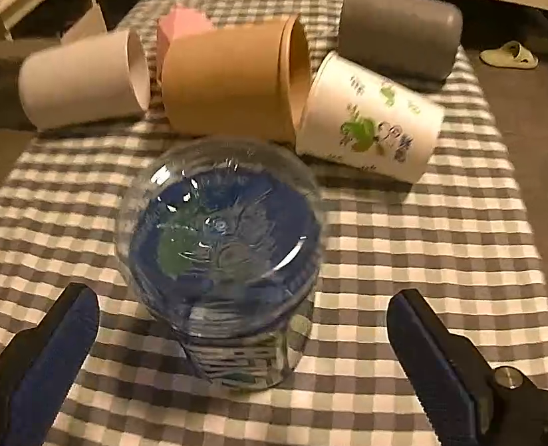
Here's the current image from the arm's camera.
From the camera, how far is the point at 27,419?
2.7 inches from the camera.

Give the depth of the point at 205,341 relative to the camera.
The depth is 5.1 inches.

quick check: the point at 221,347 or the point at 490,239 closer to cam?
The point at 221,347, by the look of it.

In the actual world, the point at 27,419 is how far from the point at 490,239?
9.9 inches or so.

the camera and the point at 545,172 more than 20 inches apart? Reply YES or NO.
YES.

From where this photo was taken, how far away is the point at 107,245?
Close to 9.7 inches.

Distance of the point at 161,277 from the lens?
It's roughly 4.7 inches from the lens.

